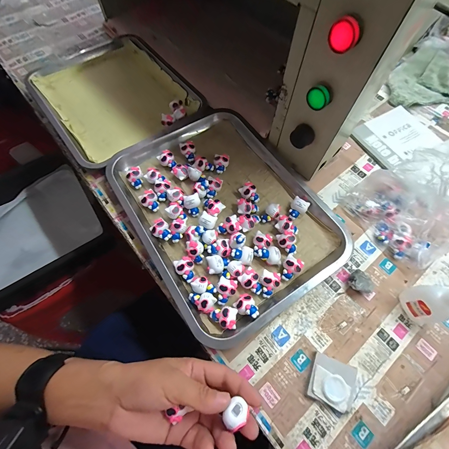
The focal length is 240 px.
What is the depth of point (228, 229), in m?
0.364
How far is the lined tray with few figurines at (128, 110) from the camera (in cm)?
50.5
